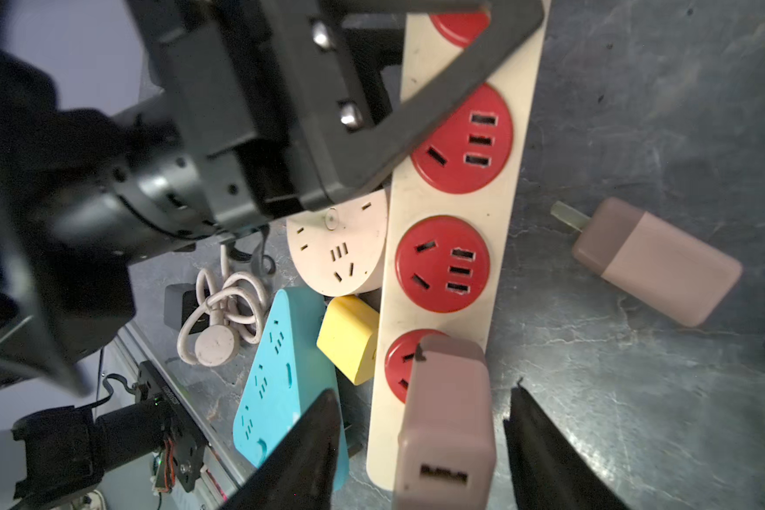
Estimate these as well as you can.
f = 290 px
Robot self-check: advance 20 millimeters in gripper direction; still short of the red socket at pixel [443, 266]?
Yep
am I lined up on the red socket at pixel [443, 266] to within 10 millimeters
Nope
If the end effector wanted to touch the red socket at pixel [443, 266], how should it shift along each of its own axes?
Right by 7 millimeters, up by 32 millimeters, forward by 30 millimeters
